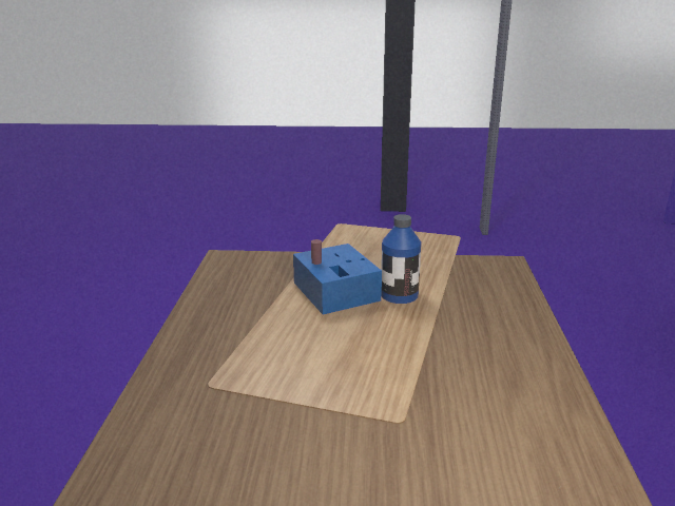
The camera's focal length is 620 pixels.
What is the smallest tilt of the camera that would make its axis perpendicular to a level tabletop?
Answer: about 66 degrees
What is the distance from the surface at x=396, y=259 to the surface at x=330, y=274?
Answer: about 12 cm
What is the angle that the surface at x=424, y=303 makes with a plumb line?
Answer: about 90 degrees
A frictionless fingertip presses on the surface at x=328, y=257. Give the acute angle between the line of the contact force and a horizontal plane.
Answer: about 90 degrees
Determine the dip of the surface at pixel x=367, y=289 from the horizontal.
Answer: about 90 degrees
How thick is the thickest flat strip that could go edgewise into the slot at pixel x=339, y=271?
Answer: about 2 cm
